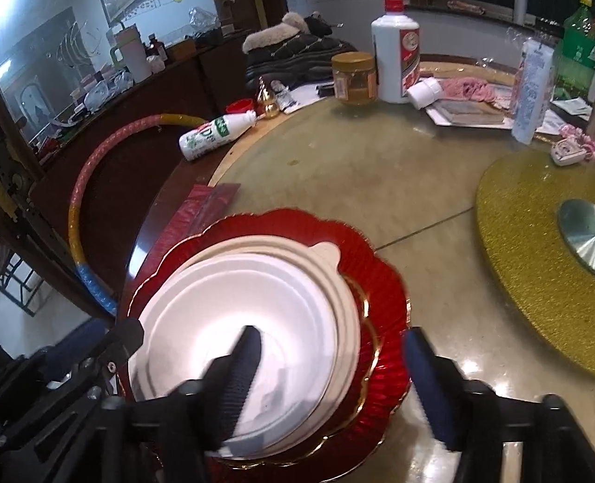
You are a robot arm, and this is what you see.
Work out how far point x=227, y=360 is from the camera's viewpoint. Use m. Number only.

0.094

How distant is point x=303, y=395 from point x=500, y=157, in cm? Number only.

40.8

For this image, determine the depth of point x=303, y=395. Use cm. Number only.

13.0

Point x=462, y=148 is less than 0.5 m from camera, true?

yep

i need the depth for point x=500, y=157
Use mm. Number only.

329

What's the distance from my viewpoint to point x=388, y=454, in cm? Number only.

16.2

